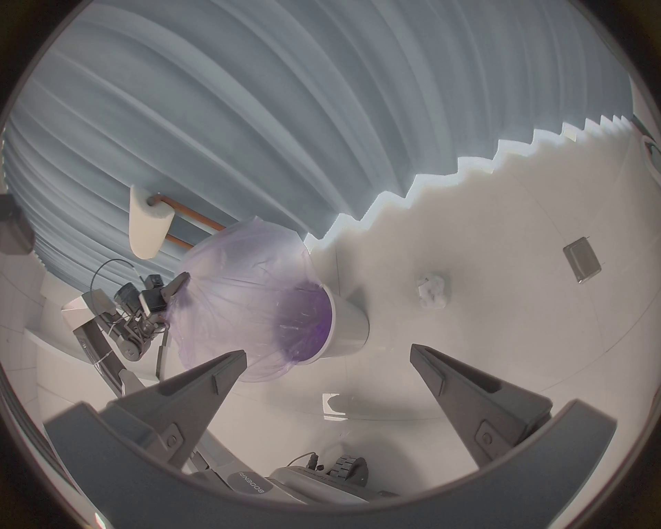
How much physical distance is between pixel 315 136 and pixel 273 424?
1095mm

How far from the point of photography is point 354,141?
0.499 m

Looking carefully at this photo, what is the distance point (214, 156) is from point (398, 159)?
0.594 m

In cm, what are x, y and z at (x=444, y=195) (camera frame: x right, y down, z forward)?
(42.9, -26.0, 57.0)

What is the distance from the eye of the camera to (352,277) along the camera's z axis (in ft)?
2.253

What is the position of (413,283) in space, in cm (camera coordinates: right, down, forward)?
(26.5, 5.9, 53.1)

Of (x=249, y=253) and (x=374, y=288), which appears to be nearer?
(x=249, y=253)

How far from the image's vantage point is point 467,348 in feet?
1.195

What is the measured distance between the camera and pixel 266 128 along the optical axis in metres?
0.401

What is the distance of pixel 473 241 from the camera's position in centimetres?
45.6

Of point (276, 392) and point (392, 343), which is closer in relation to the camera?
point (392, 343)

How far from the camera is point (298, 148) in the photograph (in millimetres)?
457

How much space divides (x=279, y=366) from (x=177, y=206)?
24.37 inches

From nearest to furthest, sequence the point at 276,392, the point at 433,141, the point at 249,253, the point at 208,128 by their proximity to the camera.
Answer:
the point at 249,253 → the point at 208,128 → the point at 433,141 → the point at 276,392

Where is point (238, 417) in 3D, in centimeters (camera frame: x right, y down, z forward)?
(-48.8, 81.1, 70.3)

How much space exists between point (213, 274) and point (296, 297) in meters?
0.182

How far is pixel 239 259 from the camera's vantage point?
309 millimetres

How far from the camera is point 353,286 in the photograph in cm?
67.0

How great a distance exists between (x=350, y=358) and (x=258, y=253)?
17.66 inches

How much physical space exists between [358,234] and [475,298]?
50.2 cm

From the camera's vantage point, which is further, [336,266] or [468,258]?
[336,266]

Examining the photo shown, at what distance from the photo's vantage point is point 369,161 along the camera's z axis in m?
0.561

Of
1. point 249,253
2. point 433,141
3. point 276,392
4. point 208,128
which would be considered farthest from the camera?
point 276,392
